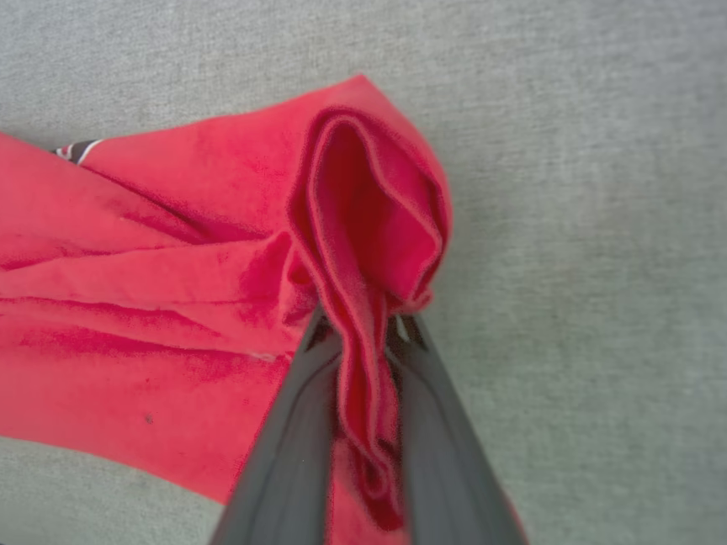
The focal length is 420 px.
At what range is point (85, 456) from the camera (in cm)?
16.9

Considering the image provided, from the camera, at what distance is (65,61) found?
0.560 ft

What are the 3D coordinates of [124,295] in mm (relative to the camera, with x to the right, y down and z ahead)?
(-86, 8, 146)

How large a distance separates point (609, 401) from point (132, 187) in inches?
6.84

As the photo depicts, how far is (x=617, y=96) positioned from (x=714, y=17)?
3.2 cm

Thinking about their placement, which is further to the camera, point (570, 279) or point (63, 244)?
point (63, 244)

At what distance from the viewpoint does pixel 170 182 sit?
145 millimetres

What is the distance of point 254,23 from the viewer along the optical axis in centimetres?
14.4

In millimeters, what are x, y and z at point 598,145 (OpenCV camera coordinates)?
(65, -35, 112)

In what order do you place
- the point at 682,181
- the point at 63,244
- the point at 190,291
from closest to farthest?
the point at 682,181 < the point at 190,291 < the point at 63,244

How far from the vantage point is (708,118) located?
10.5 centimetres

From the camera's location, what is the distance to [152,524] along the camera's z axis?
0.538ft

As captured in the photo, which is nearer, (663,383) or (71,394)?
(663,383)

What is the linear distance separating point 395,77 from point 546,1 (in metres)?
0.049

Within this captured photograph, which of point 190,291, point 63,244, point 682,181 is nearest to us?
point 682,181

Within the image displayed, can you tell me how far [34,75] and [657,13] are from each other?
241mm

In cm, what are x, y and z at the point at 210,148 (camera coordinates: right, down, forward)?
(-5.2, -4.2, 13.7)

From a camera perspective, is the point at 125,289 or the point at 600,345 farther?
the point at 125,289

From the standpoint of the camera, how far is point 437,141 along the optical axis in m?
0.124

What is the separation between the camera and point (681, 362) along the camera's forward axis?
0.351ft

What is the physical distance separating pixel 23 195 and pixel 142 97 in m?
0.063

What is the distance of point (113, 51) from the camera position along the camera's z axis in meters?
0.162

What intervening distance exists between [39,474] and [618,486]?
9.03 inches
